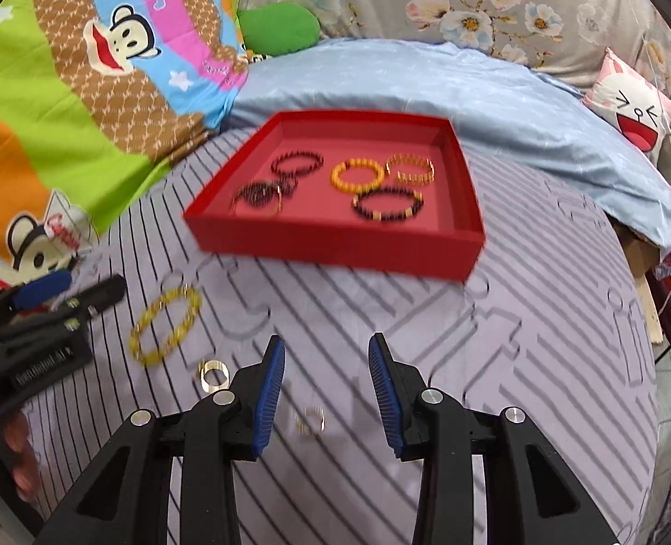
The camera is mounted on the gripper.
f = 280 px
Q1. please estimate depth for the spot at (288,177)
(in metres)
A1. 0.323 meters

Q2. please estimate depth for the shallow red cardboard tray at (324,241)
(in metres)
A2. 0.206 meters

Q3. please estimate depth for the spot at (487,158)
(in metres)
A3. 0.340 meters

